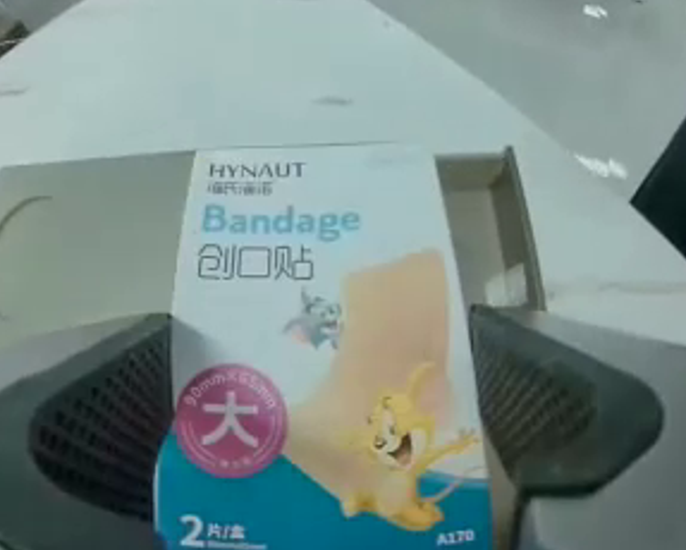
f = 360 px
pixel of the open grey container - [80, 228]
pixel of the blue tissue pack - not visible
